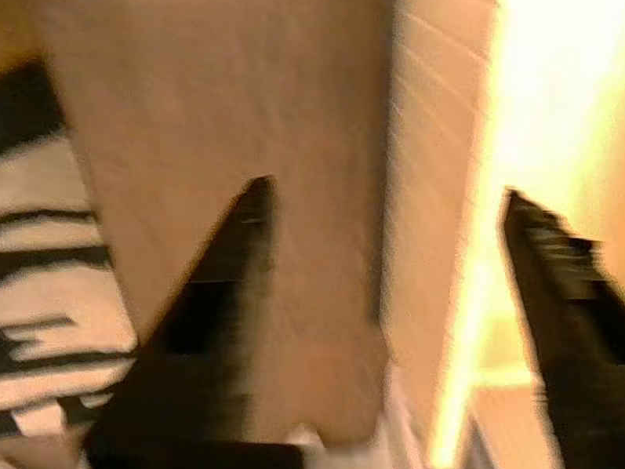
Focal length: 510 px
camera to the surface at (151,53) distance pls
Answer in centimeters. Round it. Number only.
58

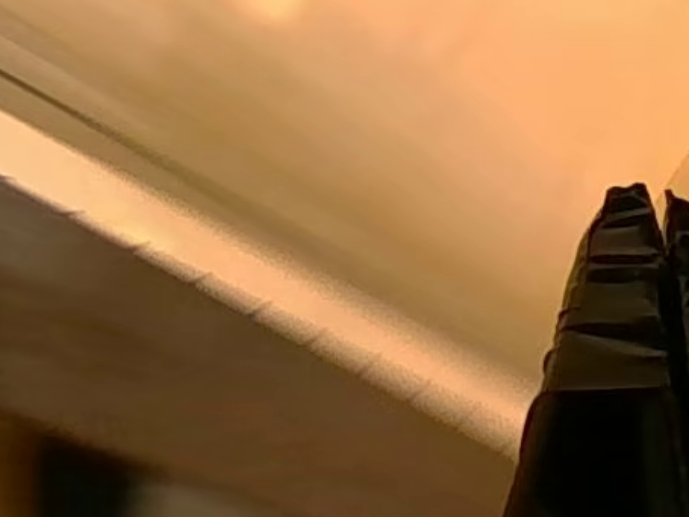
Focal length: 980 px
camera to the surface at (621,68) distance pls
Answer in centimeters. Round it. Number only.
46

